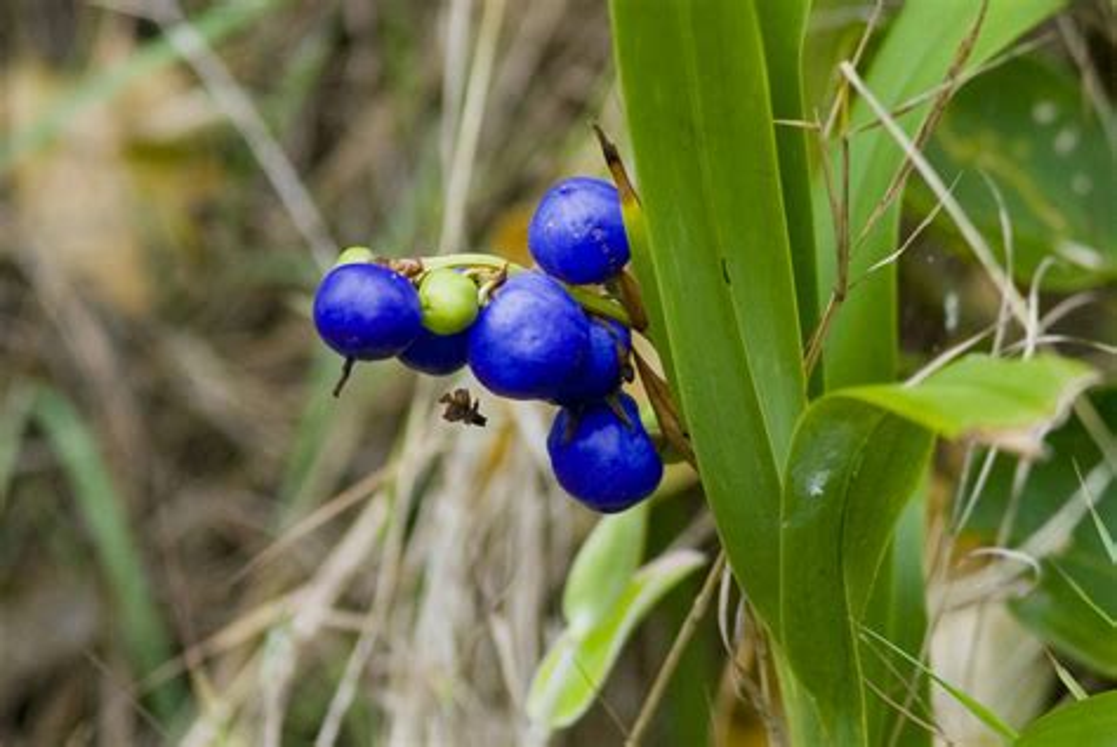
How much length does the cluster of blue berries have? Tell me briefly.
It comes to about 2.9 centimeters.
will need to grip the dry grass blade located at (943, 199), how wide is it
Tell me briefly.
It's about 0.1 centimeters across.
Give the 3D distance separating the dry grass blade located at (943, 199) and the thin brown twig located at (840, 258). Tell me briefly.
Straight line: 1.6 centimeters.
